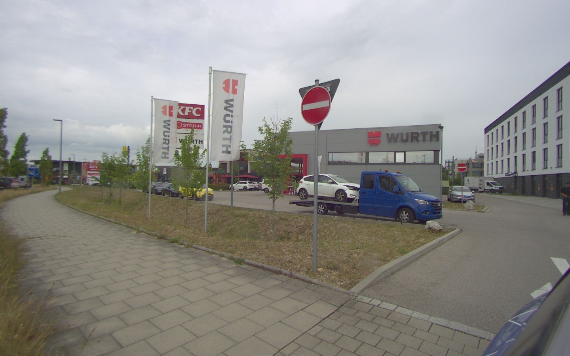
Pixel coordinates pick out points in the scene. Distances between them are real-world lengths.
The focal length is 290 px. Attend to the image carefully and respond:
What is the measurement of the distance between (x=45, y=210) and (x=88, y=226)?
6.51m

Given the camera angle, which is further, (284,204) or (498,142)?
(498,142)

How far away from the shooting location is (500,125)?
59.1 m

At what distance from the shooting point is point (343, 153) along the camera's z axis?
1148 inches

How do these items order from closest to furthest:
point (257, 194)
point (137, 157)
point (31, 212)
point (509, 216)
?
1. point (31, 212)
2. point (509, 216)
3. point (137, 157)
4. point (257, 194)

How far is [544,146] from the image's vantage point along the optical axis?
38.7m

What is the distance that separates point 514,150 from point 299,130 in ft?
140

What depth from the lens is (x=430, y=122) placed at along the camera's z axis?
25.9 m

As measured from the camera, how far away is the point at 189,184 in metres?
15.6

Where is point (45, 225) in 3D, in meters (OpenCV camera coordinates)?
(-7.13, 1.47, 8.92)

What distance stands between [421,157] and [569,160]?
1990 cm

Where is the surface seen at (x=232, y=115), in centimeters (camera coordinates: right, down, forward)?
(-222, -260, 1353)

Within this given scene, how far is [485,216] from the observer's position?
15.2 metres

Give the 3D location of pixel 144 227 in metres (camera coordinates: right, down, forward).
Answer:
(-3.67, 1.37, 7.93)

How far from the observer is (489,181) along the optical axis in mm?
52915

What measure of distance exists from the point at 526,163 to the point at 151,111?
53.4 metres

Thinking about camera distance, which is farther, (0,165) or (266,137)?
(0,165)

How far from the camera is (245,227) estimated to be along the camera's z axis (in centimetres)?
1460

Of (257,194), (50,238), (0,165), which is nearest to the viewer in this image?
(50,238)

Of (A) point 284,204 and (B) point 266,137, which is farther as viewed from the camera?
(A) point 284,204

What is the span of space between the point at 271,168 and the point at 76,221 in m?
6.61

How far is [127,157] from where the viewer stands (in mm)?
27508

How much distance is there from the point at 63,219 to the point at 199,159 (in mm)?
6856
